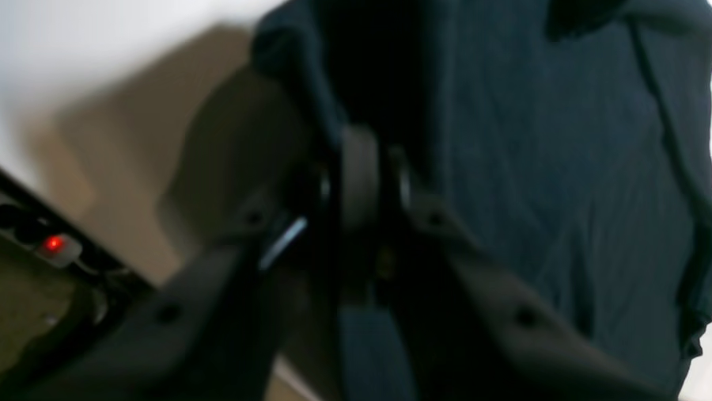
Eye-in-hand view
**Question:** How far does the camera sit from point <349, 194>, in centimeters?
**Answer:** It's about 10.0 cm away.

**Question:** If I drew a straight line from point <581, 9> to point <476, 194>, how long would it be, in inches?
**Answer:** roughly 4.0 in

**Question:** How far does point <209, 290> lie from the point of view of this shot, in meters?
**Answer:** About 0.068 m.

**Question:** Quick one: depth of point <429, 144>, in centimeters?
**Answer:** The depth is 14.5 cm.

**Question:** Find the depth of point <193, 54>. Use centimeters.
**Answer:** That's 11.2 cm.

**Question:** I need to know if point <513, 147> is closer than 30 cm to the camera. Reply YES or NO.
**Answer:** YES

